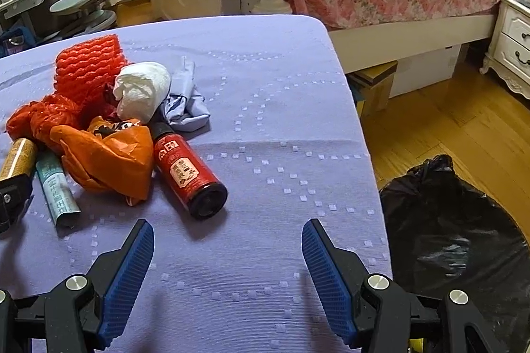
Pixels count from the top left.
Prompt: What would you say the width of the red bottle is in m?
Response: 0.022 m

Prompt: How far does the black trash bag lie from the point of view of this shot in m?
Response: 0.292 m

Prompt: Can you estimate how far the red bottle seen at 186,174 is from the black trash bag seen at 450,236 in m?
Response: 0.358 m

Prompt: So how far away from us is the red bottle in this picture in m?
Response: 0.148 m

